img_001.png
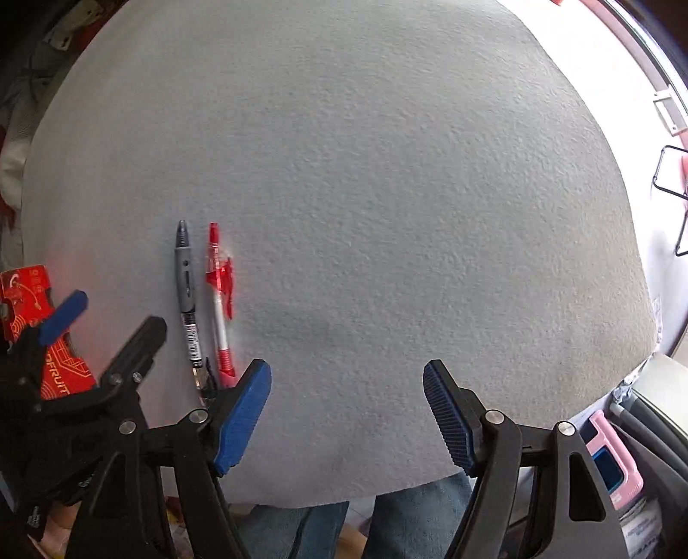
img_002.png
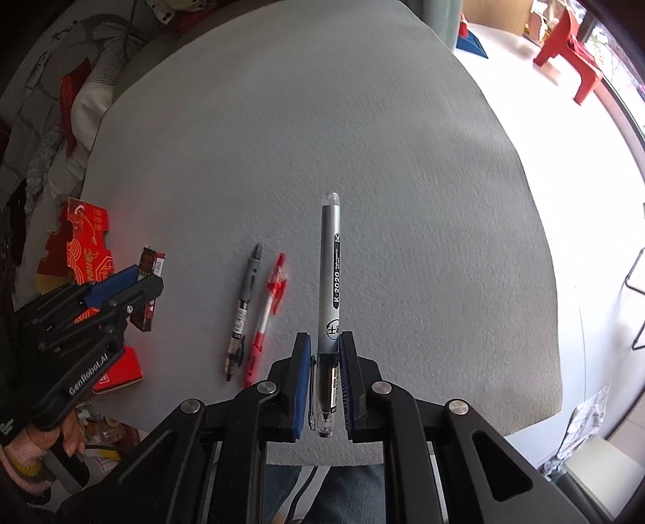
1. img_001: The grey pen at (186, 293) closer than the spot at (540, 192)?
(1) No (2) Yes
1
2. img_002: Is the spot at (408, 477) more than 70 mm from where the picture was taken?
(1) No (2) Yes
1
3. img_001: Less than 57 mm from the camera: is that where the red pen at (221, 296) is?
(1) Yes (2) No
2
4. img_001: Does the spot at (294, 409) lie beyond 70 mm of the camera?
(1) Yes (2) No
1
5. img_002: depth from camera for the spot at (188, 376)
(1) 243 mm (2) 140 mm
1
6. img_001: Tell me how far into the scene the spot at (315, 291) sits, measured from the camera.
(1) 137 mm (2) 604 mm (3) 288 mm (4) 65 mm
1
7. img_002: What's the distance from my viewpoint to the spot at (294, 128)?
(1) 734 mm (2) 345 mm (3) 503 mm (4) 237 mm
4
